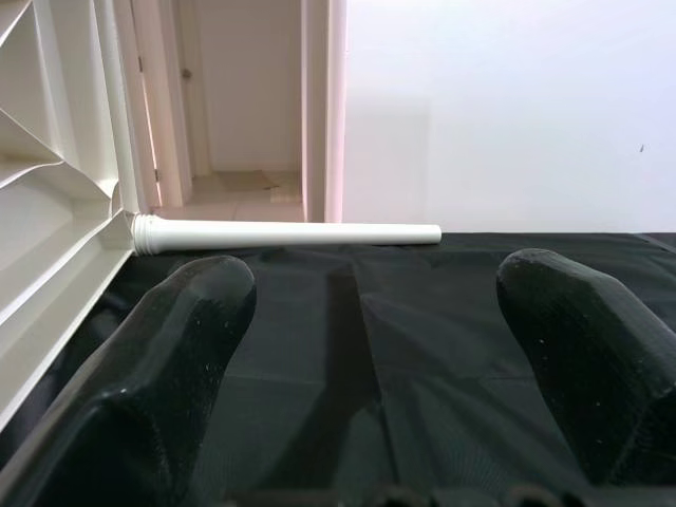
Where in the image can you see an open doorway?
(247,95)

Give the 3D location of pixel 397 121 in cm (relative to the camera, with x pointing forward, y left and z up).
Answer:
(67.4, -8.8, 20.8)

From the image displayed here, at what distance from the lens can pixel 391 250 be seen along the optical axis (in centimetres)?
54.3

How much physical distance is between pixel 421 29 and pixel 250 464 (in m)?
0.616

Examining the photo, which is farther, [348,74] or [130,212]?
[348,74]

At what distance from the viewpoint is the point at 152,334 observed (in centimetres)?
6.4

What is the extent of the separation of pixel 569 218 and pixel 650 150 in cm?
17.6

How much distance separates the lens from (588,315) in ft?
0.231

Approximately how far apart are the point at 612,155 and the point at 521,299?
804 millimetres

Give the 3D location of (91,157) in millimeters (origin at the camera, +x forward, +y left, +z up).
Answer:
(385, 225, 87)

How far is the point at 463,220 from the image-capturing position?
0.749 meters

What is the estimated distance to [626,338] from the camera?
64 millimetres

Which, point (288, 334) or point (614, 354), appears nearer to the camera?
point (614, 354)

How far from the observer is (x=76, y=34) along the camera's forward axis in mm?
354

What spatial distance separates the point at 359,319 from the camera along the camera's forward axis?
40.3 cm

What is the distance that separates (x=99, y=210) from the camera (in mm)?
425

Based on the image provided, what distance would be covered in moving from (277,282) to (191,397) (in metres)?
0.390
